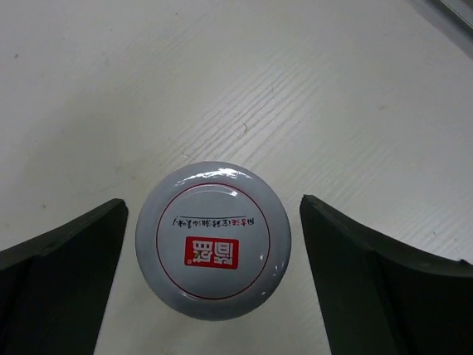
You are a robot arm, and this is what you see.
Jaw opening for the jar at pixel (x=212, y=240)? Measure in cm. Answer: About 6.0 centimetres.
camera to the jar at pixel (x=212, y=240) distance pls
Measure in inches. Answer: About 4.9 inches.
